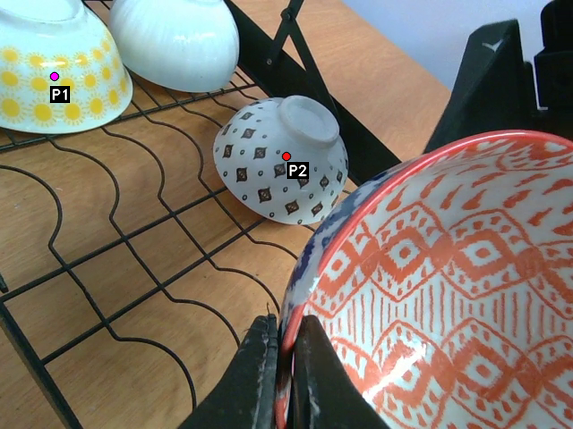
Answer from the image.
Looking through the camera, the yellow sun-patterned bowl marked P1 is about two hundred eleven millimetres away.
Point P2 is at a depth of two hundred forty-six millimetres.
